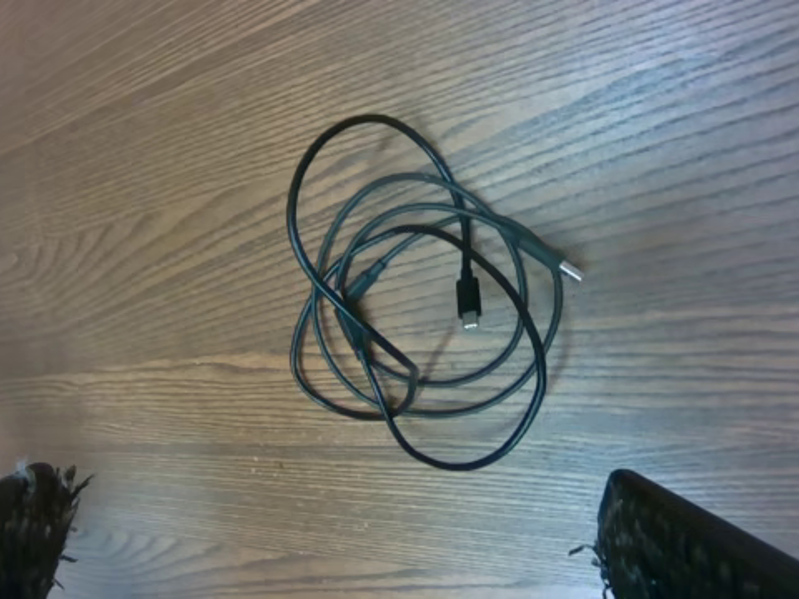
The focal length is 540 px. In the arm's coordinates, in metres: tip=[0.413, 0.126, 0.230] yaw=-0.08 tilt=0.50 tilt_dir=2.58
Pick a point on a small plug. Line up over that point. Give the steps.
Small plug: at (468, 292)
Going straight down, the gripper lands at: (525, 283)
Offset right in the picture ~ -0.029 m
Offset up in the picture ~ -0.005 m
Picture right, in the arm's axes = (cos(yaw), sin(yaw)) = (cos(-0.08), sin(-0.08)) = (0.997, -0.080)
Picture up, in the arm's axes = (-sin(yaw), cos(yaw)) = (0.080, 0.997)
Move = offset right * picture right + offset up * picture up = -0.029 * (0.997, -0.080) + (-0.005) * (0.080, 0.997) = (-0.029, -0.003) m
Target = tip + move = (0.413, 0.126) + (-0.029, -0.003) = (0.384, 0.123) m
Length of the move = sqrt((-0.029)**2 + (-0.003)**2) = 0.029 m
Lined up already (within 0.02 m)? 0.029 >= 0.02, so no
